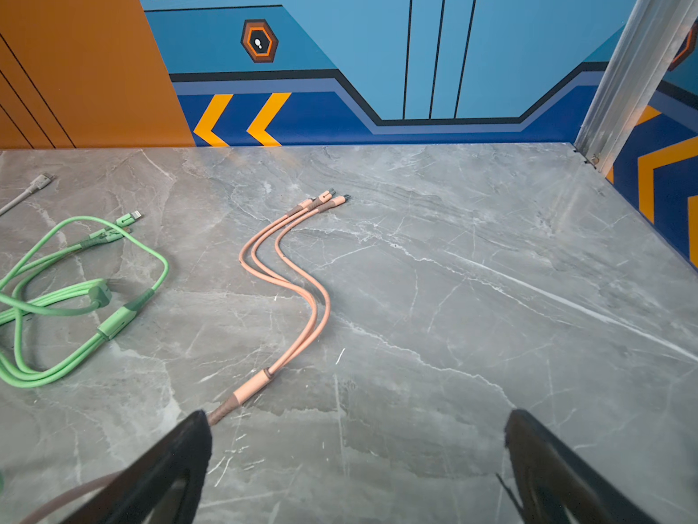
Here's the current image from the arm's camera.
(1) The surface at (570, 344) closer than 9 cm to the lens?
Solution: no
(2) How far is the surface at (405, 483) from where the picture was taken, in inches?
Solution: About 6.1 in from the camera.
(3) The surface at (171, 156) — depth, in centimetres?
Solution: The depth is 41.3 cm.
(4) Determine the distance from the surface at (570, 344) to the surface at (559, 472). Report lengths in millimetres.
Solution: My estimate is 163 mm.
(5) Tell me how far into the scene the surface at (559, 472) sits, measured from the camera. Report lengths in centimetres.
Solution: Looks like 6.9 cm.
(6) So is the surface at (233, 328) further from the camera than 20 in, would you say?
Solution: no
